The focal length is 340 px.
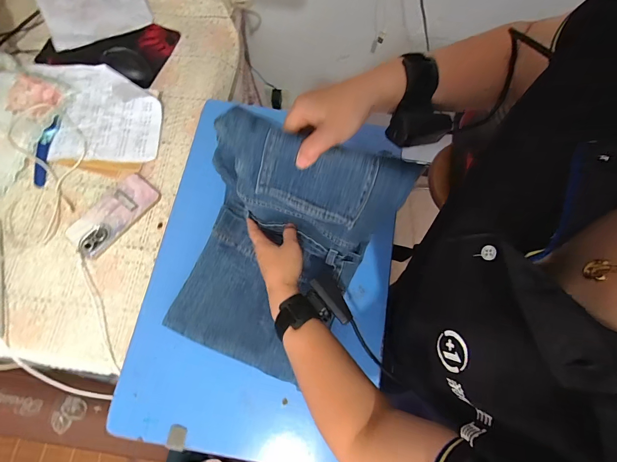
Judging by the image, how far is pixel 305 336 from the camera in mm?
371

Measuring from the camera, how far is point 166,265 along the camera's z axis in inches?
24.07

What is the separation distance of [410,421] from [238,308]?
0.308 meters

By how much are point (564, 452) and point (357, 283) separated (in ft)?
1.364

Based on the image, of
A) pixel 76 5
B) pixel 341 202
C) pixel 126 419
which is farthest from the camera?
pixel 76 5

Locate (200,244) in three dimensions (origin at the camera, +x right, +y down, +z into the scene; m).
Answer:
(-0.203, 0.025, 0.636)

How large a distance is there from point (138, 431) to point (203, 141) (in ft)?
1.658

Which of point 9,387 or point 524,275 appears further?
point 9,387

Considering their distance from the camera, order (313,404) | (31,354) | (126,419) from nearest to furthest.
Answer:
(313,404) → (126,419) → (31,354)

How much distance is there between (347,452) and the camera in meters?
0.297

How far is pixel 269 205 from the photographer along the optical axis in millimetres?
465

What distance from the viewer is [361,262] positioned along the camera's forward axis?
56.4 centimetres

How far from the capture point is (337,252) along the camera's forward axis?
0.490m

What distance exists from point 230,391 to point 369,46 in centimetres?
96.6

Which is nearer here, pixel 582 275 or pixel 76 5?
pixel 582 275

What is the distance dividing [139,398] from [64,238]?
315mm

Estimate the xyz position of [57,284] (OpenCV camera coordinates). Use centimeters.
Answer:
(-43.3, 9.2, 58.6)

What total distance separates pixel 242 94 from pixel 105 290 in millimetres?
604

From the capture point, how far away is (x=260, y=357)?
0.514 metres

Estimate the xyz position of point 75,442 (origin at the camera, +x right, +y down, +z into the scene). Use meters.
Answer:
(-0.548, 0.499, 0.801)

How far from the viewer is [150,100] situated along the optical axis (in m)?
0.670

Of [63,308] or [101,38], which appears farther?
[101,38]

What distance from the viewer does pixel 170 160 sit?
2.170 feet
